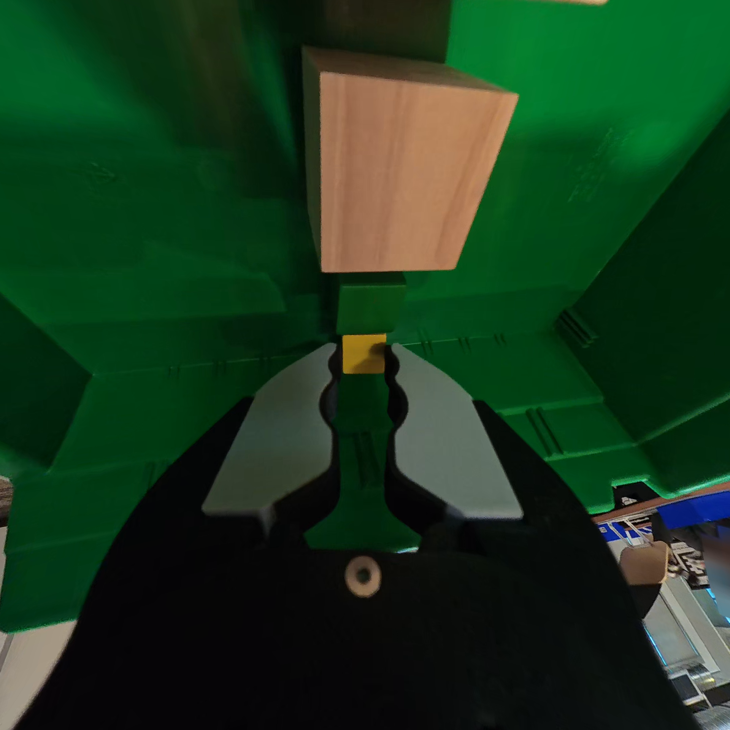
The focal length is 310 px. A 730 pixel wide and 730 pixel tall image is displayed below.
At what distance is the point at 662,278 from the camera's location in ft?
0.44

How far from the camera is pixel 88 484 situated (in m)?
0.13

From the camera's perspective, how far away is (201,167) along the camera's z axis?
0.307 feet

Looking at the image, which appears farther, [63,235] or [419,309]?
[419,309]

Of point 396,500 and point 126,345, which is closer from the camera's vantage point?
point 396,500

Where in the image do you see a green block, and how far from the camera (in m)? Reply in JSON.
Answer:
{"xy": [371, 308], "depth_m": 0.115}

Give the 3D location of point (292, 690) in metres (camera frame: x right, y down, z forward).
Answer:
(-0.009, 0.042, 0.039)

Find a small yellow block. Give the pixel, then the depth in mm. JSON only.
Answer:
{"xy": [363, 353], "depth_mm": 142}

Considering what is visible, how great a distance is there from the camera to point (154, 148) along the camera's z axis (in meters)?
0.09

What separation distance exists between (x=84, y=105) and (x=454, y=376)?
16.9 cm

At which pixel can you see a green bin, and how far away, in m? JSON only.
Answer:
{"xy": [158, 197], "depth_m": 0.098}

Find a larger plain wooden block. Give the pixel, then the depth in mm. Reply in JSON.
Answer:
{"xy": [399, 178], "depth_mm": 66}

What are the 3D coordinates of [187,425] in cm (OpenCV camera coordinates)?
(-8.4, 2.9, 14.5)

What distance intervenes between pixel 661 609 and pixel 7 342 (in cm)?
706.1

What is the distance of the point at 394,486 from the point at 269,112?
0.11m

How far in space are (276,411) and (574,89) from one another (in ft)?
0.44

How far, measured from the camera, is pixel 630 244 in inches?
5.67

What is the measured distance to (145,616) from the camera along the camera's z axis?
1.82 inches

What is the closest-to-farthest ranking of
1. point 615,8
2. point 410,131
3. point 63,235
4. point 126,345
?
point 410,131, point 615,8, point 63,235, point 126,345

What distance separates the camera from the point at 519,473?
73 millimetres

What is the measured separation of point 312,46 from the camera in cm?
7.4
